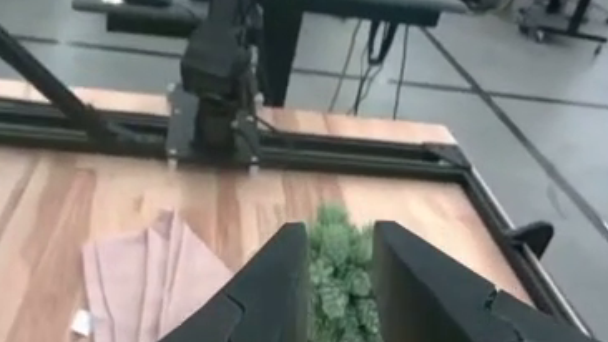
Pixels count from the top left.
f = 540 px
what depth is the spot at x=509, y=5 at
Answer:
524.5 centimeters.
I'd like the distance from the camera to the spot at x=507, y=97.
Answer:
353.5 centimeters.
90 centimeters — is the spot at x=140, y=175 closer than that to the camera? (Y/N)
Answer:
Y.
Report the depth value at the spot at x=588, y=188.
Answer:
273.0 centimeters.
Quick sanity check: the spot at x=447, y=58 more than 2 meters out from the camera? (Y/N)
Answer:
Y.
